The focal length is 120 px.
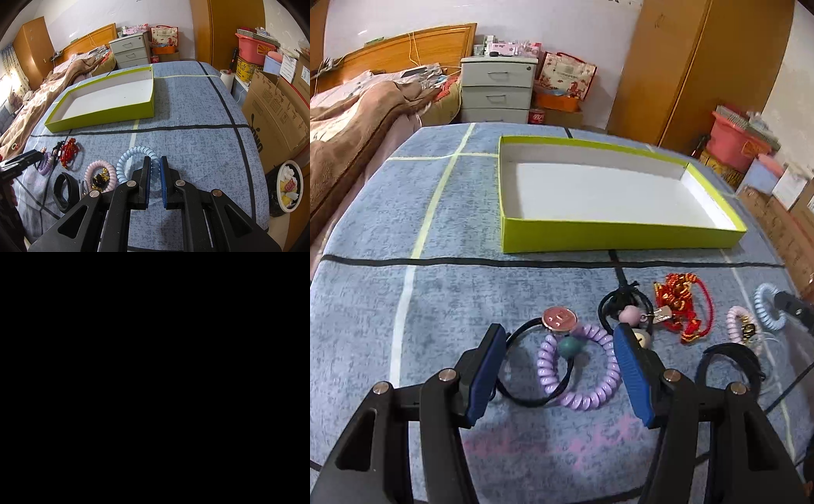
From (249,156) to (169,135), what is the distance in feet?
0.396

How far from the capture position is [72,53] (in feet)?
4.474

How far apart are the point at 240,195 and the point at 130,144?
0.162 m

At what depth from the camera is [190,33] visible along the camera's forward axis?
1.179 meters

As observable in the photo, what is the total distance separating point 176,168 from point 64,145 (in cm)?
21.7

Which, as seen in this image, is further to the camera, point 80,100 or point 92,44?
point 92,44

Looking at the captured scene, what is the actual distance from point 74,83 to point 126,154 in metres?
0.842

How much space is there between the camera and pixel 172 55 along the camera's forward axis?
4.304ft

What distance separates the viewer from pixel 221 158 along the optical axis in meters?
0.130

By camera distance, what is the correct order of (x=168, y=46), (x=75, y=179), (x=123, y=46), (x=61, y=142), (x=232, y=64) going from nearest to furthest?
(x=75, y=179)
(x=61, y=142)
(x=232, y=64)
(x=123, y=46)
(x=168, y=46)

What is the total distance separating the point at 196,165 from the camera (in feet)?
0.435

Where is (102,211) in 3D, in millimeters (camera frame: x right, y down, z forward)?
(-31, 49, 54)

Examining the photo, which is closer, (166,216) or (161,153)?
(166,216)

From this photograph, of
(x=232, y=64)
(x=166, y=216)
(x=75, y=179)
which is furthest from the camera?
(x=232, y=64)

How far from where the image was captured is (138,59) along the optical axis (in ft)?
3.888

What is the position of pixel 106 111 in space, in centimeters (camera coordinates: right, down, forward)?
(-7.7, -3.0, 18.2)

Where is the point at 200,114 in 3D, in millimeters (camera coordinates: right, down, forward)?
(75, -26, 182)

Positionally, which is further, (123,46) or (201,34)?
(123,46)

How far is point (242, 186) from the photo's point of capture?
10.0cm

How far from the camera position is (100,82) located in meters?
0.290

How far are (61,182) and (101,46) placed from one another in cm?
177.0

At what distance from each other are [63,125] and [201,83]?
12.59 inches

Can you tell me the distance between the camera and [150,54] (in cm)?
128.6
